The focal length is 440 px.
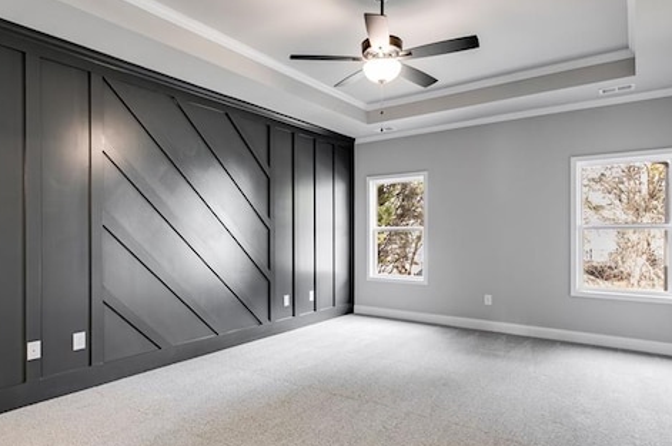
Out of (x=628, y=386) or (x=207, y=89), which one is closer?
(x=628, y=386)

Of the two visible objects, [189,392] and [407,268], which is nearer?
[189,392]

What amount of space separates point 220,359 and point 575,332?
3.80 metres

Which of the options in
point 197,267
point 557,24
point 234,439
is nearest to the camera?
point 234,439

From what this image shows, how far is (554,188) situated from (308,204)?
115 inches

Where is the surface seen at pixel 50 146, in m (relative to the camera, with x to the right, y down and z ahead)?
(-2.11, -0.57, 3.20)

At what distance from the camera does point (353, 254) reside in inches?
261

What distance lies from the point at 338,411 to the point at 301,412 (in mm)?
255

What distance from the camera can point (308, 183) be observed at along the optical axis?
5.84 metres

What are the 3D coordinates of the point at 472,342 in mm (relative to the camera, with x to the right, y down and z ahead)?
(1495, 1318, 4876)

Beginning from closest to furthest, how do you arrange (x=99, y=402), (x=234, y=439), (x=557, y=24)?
(x=234, y=439)
(x=99, y=402)
(x=557, y=24)

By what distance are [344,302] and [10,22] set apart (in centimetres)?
493

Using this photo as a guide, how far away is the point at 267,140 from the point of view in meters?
5.19

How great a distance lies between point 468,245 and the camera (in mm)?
5651

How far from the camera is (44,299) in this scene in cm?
312

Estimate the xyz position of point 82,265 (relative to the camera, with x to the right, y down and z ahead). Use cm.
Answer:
(-197, 33, 335)

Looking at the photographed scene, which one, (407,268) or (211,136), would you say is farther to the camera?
(407,268)

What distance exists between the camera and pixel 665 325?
4479mm

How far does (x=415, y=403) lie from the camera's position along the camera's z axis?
124 inches

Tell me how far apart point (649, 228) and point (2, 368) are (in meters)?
5.79

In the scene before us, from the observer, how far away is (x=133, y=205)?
3742 mm

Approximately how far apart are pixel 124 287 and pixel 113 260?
250 mm

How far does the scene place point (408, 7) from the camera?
334 cm
